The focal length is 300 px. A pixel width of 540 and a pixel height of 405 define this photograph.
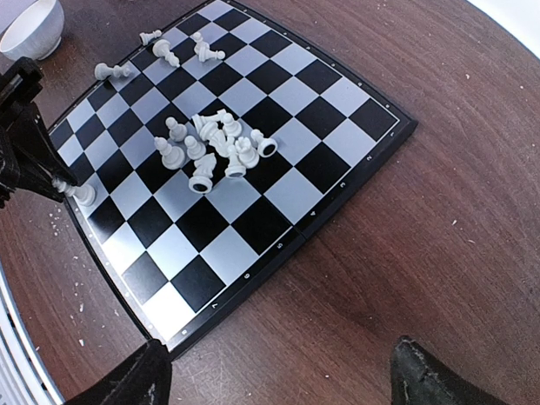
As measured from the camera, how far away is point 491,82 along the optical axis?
0.251m

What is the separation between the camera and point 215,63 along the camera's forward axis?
26.0cm

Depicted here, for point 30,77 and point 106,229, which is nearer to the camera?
point 30,77

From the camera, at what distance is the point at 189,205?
22.1 centimetres

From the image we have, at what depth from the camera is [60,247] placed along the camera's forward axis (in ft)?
0.787

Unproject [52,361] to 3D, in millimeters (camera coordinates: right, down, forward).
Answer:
(-216, 157, 208)

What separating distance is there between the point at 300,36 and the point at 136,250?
25.0cm

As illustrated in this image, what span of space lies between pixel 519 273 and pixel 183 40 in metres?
0.407

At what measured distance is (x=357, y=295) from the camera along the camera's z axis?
8.19 inches

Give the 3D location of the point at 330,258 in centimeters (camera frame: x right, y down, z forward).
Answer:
(4.6, 4.2, 21.8)

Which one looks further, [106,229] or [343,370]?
[106,229]

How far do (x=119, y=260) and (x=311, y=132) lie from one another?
18.6 centimetres

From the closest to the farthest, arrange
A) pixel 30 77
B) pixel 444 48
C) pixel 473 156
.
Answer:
1. pixel 30 77
2. pixel 473 156
3. pixel 444 48

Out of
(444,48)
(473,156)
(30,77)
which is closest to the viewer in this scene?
(30,77)

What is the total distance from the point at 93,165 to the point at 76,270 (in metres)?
0.100

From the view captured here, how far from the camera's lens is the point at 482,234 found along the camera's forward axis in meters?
0.210

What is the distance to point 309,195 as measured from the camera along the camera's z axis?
0.216 m

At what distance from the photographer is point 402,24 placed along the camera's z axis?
0.282 m

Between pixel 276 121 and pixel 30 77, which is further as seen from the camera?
pixel 276 121

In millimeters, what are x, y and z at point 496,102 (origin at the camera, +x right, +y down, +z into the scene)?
(248, -108, 244)

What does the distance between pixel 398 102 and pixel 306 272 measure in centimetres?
17.9

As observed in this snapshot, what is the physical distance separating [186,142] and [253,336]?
0.531 ft

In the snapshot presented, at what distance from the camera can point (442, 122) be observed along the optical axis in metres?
0.242
